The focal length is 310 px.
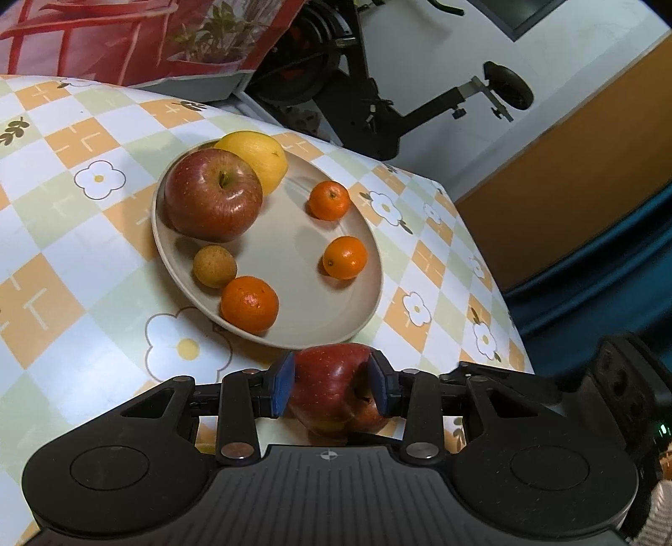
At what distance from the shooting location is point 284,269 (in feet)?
0.797

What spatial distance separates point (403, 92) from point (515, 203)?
778 mm

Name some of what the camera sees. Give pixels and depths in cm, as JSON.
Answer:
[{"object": "little brown fruit", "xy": [214, 266], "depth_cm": 18.3}, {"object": "red apple", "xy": [326, 378], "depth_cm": 14.6}, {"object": "lemon", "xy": [258, 156], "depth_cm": 21.3}, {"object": "table", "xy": [63, 235], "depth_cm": 14.9}, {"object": "plate", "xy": [370, 307], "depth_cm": 24.7}]

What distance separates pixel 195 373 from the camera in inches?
6.67

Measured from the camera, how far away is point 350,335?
0.715 ft

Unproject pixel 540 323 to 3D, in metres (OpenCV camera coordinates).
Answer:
(0.596, 0.111, 0.738)

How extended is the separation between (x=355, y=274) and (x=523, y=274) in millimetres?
785

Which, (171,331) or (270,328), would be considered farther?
(270,328)

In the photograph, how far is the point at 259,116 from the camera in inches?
45.06

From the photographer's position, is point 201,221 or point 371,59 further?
point 371,59

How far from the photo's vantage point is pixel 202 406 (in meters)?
0.092

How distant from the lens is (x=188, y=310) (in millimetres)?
185

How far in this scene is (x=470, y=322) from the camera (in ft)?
1.248

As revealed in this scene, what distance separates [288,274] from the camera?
0.799ft

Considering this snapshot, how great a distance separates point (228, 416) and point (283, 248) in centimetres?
18.9

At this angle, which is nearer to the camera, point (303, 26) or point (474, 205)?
point (474, 205)

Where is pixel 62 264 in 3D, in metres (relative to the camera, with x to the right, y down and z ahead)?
(-0.166, -0.012, 0.142)

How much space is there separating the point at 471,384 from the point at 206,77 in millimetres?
1142
